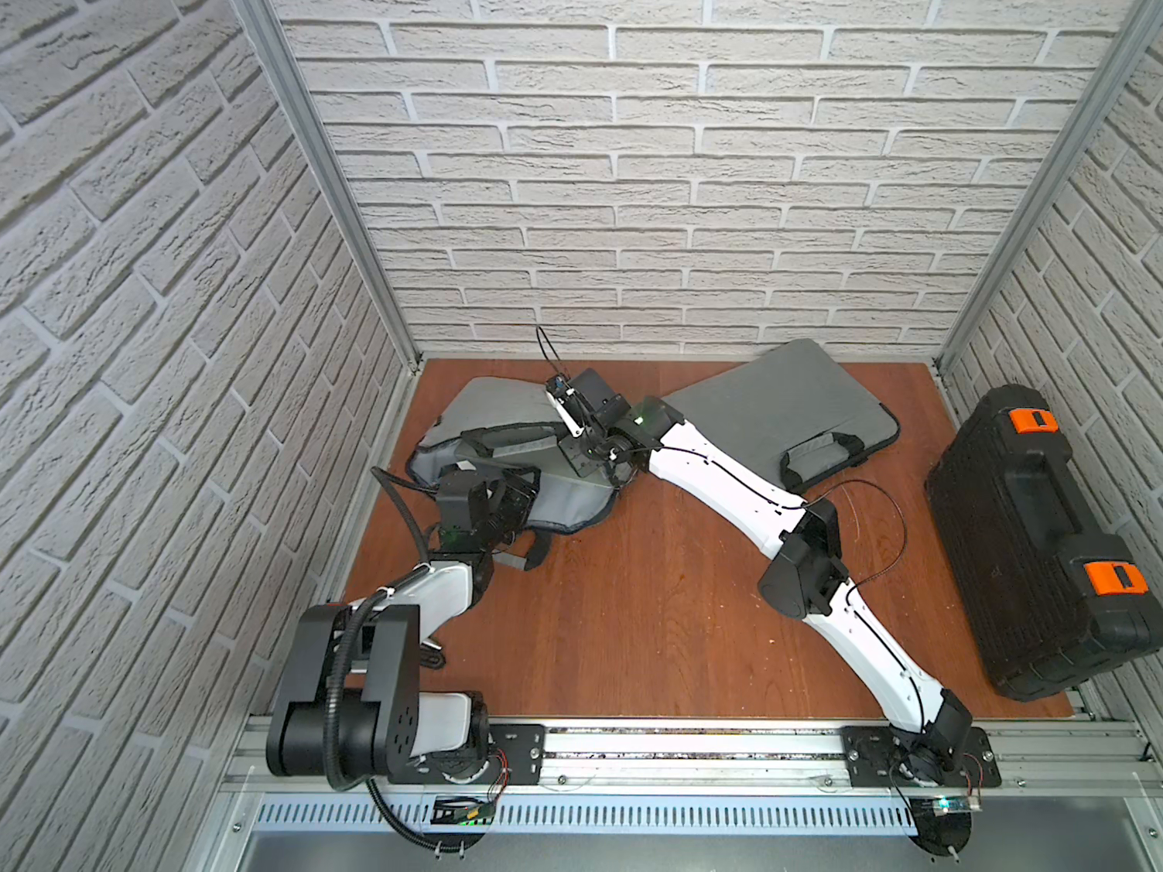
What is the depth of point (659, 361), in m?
1.246
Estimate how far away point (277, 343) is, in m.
0.827
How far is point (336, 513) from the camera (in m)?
0.994
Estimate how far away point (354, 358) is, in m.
1.045
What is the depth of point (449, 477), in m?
0.734
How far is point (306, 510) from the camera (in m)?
0.899
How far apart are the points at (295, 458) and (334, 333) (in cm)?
23.6
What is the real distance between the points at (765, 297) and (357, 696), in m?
0.970
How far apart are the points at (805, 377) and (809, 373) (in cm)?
1.3
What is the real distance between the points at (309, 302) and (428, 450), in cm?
30.5
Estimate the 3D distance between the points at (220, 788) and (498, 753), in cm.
36.1
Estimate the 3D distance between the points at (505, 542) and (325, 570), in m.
0.400
